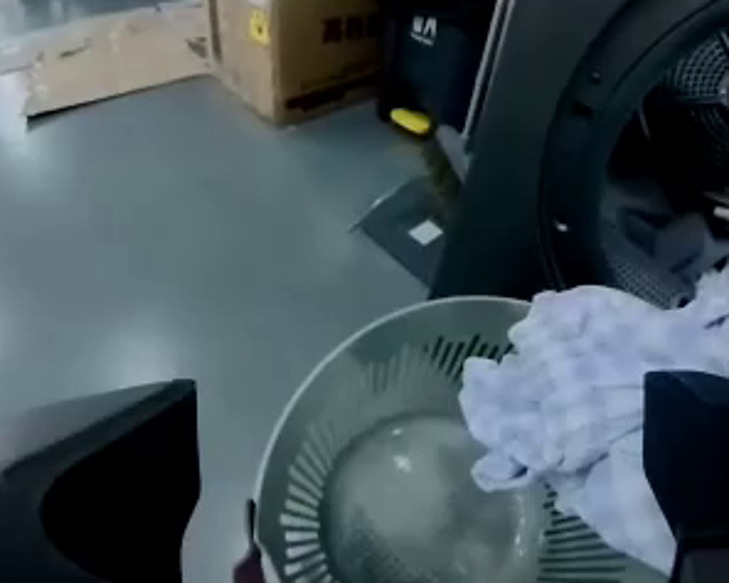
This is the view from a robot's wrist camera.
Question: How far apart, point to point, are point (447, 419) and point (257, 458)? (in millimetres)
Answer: 273

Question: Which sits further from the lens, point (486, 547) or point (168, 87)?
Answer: point (168, 87)

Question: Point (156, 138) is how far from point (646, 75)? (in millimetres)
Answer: 1101

